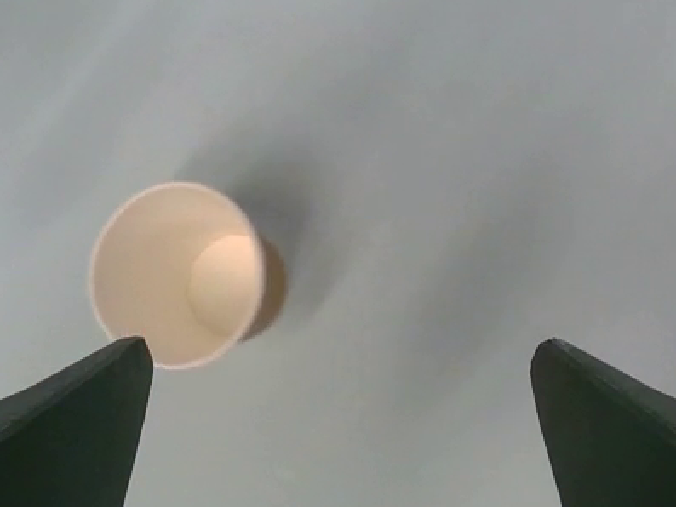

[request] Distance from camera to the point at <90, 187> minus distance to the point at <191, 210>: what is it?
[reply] 0.087 m.
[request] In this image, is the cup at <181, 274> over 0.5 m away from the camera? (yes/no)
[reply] No.
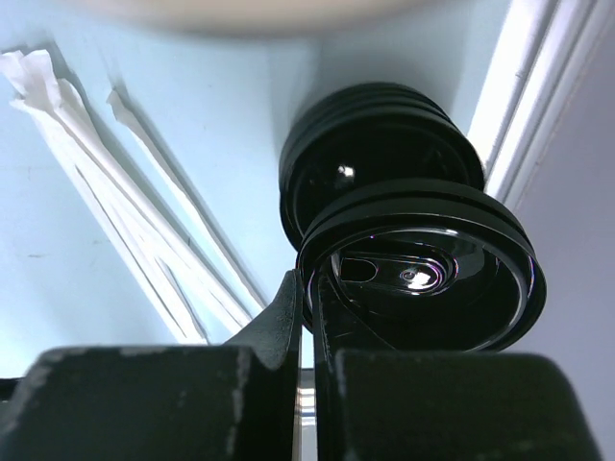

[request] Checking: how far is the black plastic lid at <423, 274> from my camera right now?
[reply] 0.146 m.
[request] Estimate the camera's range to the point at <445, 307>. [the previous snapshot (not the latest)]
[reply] 0.377 m.
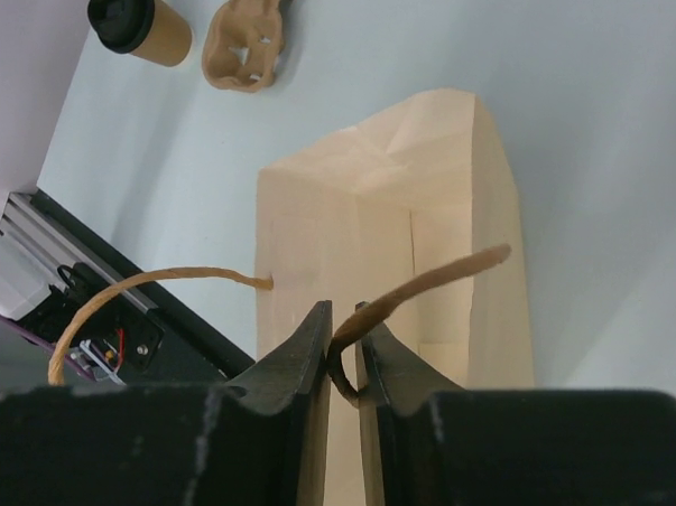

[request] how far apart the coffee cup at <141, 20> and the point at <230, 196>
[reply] 0.221 m.
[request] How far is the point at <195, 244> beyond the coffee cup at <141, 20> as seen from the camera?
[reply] 0.086 m.
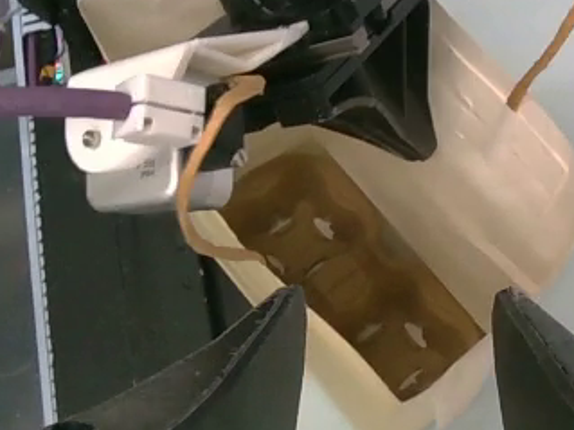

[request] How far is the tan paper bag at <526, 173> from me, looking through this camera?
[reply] 0.311 m.
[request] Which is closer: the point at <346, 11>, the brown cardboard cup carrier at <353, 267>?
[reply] The point at <346, 11>.
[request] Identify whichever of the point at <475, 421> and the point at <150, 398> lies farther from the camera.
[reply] The point at <475, 421>.
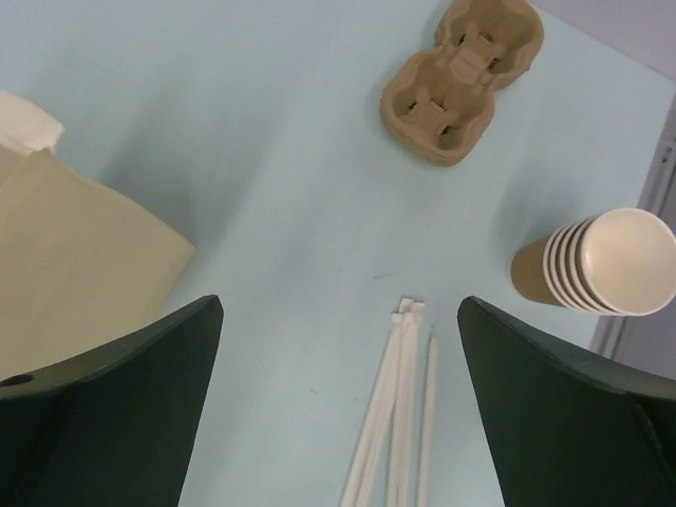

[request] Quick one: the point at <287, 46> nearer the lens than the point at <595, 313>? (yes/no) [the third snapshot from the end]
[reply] No.
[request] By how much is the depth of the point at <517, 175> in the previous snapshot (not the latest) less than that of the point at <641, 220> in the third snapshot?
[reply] 0.059 m.
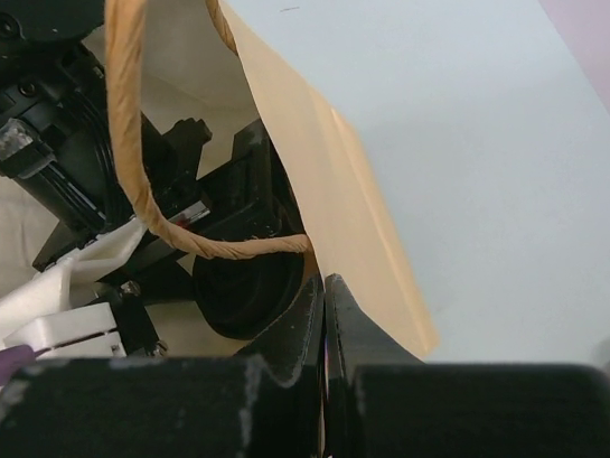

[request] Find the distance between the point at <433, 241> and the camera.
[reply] 0.468 m.
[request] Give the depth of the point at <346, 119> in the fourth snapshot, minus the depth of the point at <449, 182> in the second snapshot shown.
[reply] 0.181 m.
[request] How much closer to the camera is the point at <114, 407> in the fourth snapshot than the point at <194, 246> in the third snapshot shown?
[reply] 0.500 m.
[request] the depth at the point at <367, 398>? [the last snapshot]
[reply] 0.033 m.
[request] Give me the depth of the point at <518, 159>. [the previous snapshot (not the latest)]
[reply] 0.482 m.
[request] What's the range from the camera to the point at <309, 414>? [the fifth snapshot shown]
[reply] 0.418 m.
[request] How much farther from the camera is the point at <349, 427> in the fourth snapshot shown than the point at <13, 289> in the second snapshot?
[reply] 0.224 m.
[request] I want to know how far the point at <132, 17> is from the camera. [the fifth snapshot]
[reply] 0.444 m.
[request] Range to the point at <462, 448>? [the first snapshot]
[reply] 0.366 m.
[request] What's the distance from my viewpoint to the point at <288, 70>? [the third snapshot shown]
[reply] 0.528 m.
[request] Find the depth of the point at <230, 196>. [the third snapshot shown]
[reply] 0.564 m.
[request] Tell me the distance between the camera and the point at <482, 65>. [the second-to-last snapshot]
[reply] 0.428 m.
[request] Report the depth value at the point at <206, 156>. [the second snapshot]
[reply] 0.202 m.
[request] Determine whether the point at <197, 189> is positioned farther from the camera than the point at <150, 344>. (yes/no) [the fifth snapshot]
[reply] Yes.
